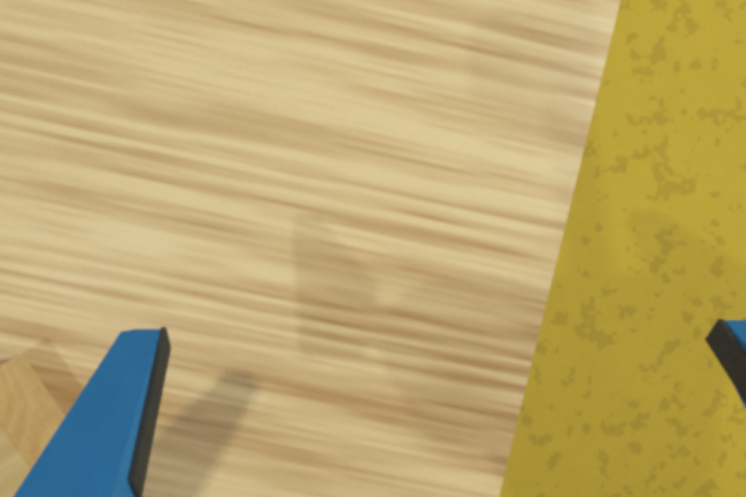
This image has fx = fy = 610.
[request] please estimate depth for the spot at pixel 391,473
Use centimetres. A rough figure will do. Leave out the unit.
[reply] 22
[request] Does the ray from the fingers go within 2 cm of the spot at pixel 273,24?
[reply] no
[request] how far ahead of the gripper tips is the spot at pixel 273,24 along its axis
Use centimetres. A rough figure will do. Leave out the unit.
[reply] 13
